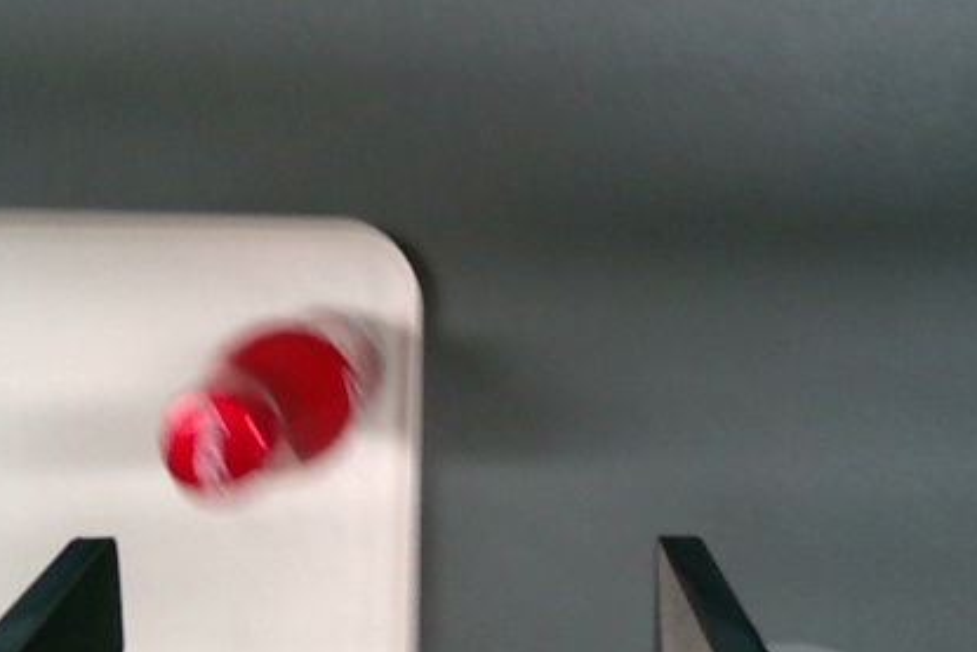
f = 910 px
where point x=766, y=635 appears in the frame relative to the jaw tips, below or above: Below.
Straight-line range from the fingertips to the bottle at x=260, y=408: 0.150 metres.
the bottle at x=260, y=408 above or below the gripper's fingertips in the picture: Above.
